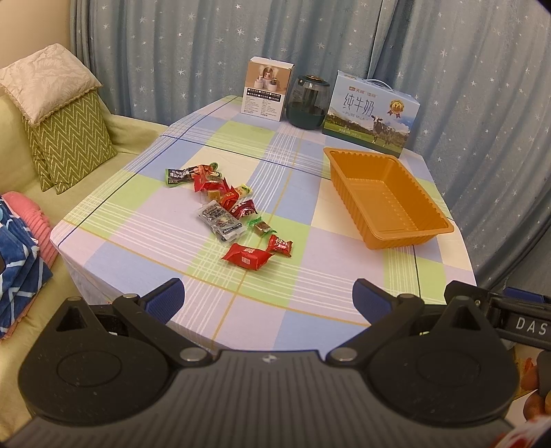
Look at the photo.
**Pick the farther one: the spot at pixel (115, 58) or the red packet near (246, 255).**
The spot at pixel (115, 58).

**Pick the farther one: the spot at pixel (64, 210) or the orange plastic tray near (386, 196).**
The spot at pixel (64, 210).

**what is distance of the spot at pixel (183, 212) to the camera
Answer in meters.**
Close to 0.432 meters.

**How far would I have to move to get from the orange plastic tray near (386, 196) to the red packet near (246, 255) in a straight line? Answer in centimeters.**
The distance is about 39.9 centimeters.

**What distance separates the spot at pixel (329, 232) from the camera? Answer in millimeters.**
Looks like 456 millimeters.

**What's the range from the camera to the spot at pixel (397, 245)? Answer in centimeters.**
43.9 centimeters from the camera.

